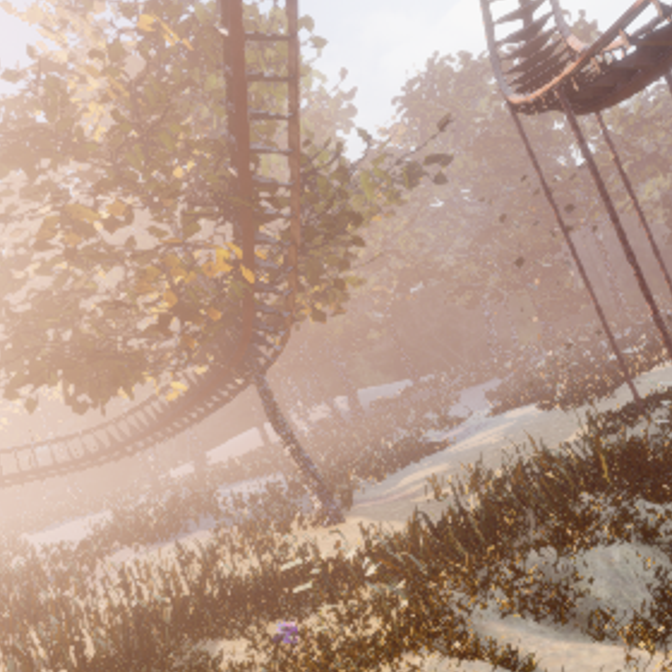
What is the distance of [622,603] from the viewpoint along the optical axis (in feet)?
42.5

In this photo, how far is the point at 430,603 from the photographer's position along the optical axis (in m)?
12.9

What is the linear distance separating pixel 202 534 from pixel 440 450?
1342cm

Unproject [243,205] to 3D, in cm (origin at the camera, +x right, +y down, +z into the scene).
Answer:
(-263, -345, 2203)

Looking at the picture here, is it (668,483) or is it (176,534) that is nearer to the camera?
(668,483)

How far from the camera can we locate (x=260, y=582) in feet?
62.9

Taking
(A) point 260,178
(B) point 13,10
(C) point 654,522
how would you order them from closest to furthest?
1. (C) point 654,522
2. (A) point 260,178
3. (B) point 13,10

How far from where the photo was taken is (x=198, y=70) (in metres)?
24.6

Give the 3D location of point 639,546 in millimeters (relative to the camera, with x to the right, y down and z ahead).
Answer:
(5813, 4119, 14759)

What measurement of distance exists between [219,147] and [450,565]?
585 inches

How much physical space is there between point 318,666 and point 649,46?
13270 mm

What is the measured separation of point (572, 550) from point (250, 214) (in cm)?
1297

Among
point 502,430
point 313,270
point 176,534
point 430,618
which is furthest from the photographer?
point 502,430

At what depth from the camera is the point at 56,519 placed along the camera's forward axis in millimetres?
50722

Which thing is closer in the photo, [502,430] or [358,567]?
[358,567]

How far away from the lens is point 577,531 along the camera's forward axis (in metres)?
13.9

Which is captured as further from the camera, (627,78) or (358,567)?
(358,567)

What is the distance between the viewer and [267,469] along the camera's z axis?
53055mm

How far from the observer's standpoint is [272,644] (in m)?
15.0

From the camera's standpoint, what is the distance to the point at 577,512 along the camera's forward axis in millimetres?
16318

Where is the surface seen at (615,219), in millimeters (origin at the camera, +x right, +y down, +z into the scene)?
(5946, -2322, 17647)

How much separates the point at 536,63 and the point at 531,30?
5.63 feet

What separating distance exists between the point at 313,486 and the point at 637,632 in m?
16.8
